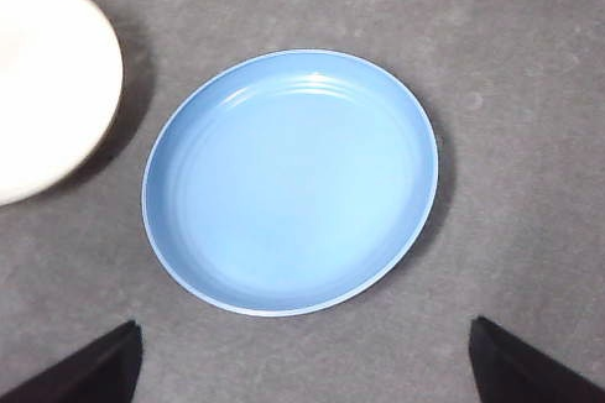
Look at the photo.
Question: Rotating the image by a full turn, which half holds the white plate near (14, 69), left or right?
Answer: left

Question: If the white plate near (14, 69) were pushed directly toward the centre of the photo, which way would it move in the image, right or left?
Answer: right

